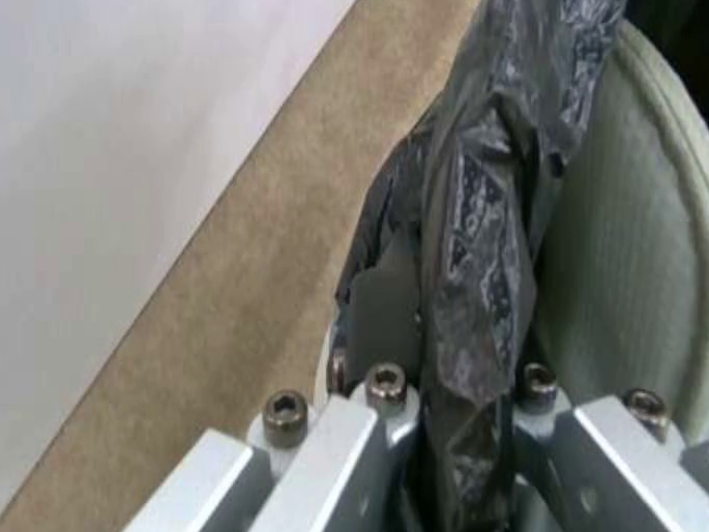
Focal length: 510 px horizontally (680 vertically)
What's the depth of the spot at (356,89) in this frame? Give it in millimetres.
It's 723 millimetres away.
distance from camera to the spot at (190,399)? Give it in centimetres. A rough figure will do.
Estimated at 53 centimetres.
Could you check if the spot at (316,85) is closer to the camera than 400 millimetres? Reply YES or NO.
NO.
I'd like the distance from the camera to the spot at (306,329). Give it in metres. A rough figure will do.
That's 0.58 metres.
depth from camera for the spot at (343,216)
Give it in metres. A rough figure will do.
It's about 0.64 metres away.
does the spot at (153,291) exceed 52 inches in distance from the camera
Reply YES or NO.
NO.
